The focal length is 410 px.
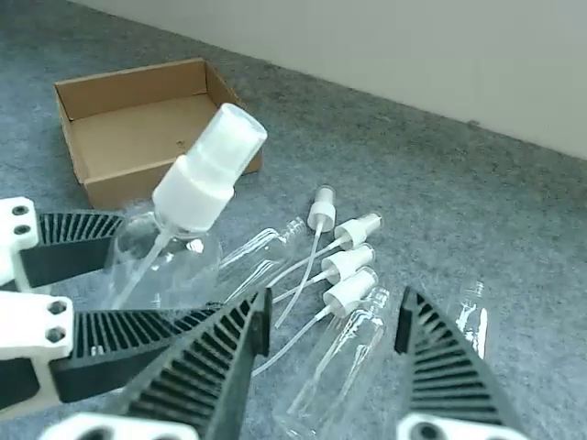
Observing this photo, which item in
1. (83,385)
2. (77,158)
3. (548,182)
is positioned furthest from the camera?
(548,182)

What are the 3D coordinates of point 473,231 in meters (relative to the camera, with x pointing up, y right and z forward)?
(-0.010, 0.153, 0.374)

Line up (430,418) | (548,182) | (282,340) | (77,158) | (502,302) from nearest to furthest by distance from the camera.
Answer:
(430,418), (282,340), (502,302), (77,158), (548,182)

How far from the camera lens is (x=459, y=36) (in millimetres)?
426

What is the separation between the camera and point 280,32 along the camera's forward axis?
1.645 feet

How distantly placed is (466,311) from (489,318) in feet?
0.057

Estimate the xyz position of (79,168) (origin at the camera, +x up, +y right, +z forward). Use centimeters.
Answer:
(4.3, -18.4, 34.0)

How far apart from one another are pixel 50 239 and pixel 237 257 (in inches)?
7.16

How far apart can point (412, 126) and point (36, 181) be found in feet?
1.242

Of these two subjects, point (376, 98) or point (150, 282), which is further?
point (376, 98)

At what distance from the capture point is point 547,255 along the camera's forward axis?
0.363m

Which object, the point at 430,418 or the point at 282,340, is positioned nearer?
the point at 430,418

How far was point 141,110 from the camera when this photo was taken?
1.440 ft

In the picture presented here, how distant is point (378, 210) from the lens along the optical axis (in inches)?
14.97

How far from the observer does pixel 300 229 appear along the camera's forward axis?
0.357 metres

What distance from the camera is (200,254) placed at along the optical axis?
0.506 ft

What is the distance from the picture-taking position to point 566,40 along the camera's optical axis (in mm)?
391

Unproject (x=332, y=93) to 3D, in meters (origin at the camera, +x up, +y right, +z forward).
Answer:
(0.154, 0.034, 0.498)

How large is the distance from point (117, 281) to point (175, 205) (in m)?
0.039

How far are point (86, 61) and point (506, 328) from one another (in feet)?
1.725

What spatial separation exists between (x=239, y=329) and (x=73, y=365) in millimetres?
60

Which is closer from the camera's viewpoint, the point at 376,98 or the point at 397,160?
the point at 397,160

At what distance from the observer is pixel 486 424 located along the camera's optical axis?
7.5cm
